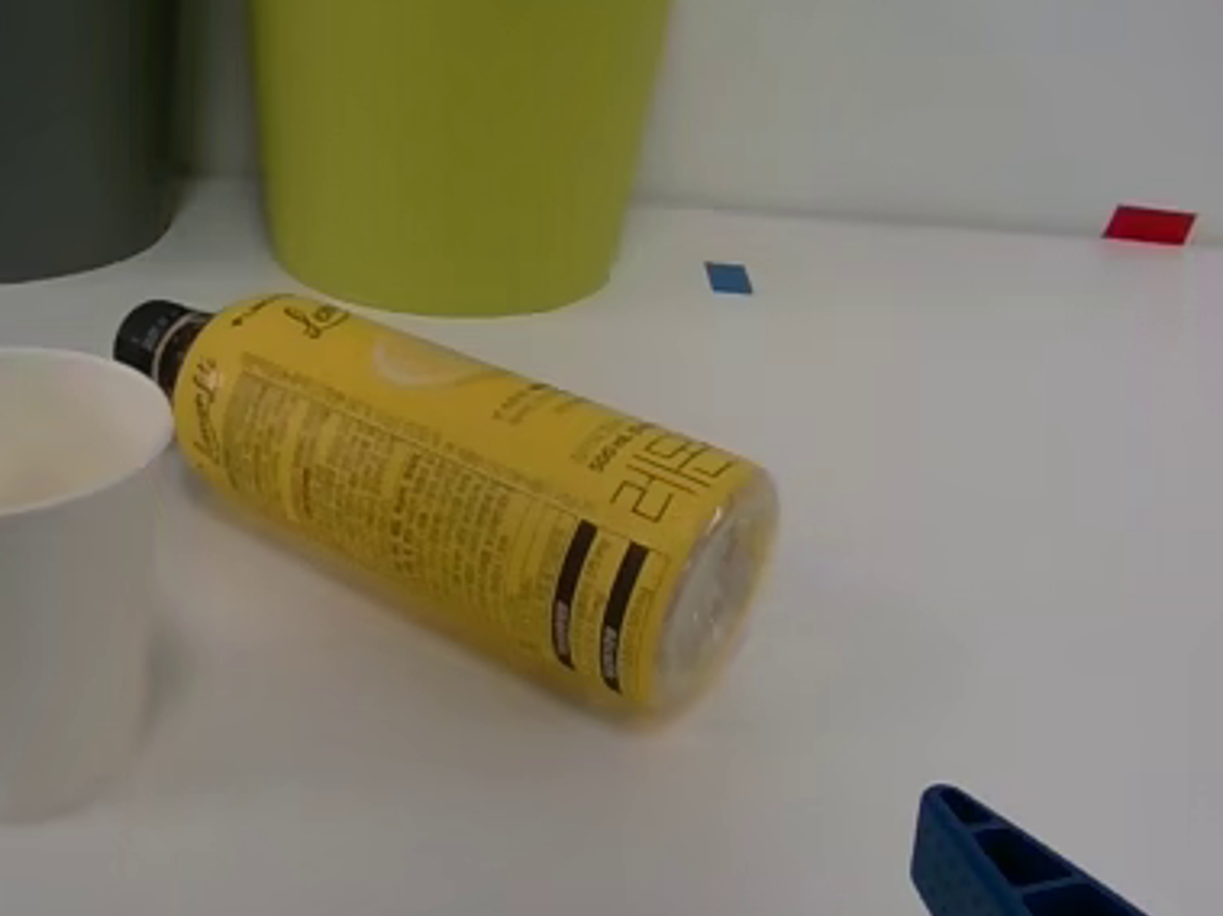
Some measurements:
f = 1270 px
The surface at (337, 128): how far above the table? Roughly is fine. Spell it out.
three inches
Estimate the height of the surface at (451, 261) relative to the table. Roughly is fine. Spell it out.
one inch
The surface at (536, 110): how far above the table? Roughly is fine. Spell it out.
three inches
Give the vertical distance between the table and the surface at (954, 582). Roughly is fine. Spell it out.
zero inches
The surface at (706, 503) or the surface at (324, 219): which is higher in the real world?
the surface at (706, 503)
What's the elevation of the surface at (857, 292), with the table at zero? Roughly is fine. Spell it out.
zero inches
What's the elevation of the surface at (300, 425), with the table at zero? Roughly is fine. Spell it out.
two inches
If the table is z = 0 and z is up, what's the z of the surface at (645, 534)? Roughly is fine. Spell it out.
two inches
